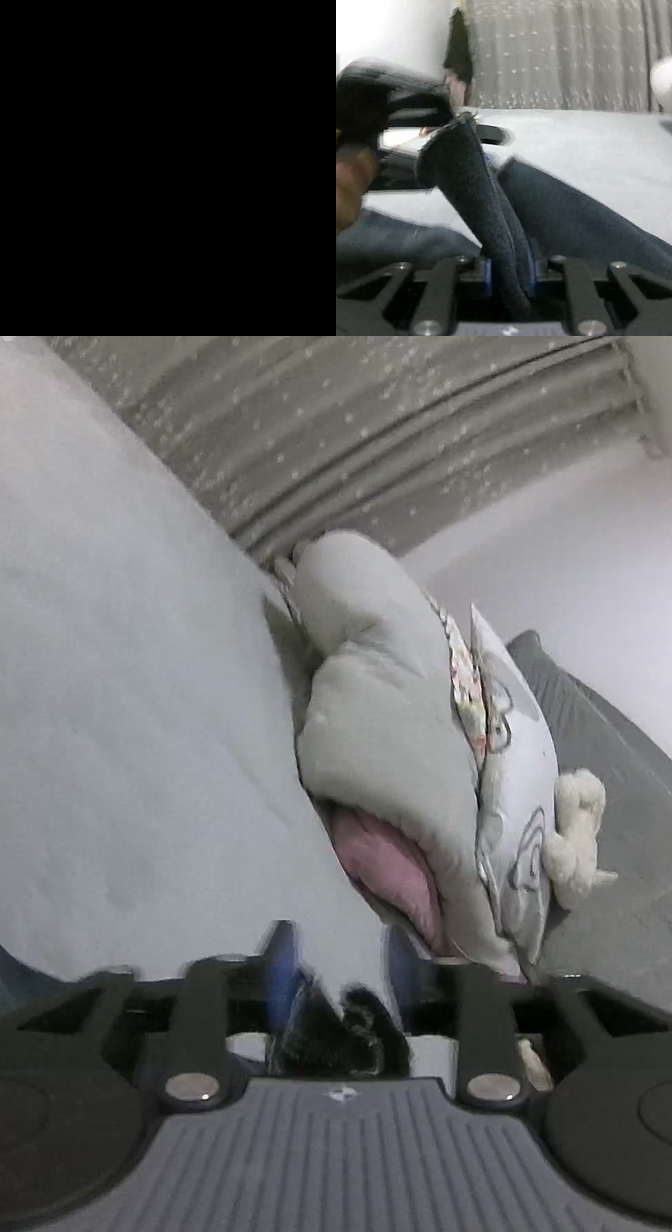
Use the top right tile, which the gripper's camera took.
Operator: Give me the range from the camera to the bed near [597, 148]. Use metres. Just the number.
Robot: 0.82
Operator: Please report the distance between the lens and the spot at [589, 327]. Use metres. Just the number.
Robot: 0.05
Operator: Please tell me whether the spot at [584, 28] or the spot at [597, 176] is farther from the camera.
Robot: spot at [584, 28]
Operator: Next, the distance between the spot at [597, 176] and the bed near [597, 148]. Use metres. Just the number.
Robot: 0.24
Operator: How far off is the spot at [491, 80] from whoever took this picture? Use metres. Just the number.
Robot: 2.74
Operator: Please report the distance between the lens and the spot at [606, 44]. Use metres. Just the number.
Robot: 2.15
